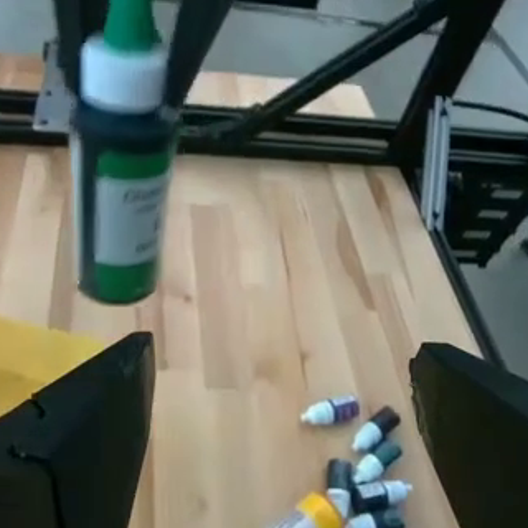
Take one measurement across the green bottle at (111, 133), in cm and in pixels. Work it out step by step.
Real size ≈ 3.3 cm
Edge pixels: (71, 133), (175, 133)
Size in pixels = 175 - 71 = 104 px
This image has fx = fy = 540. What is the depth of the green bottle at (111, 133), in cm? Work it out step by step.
Depth = focal length * real size / size in pixels = 540 * 3.3 / 104 = 17.1 cm
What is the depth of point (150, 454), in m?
0.404
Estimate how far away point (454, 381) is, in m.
0.089
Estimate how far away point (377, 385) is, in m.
0.477
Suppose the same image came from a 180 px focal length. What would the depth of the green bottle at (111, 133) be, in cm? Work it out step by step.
Depth = focal length * real size / size in pixels = 180 * 3.3 / 104 = 5.7 cm
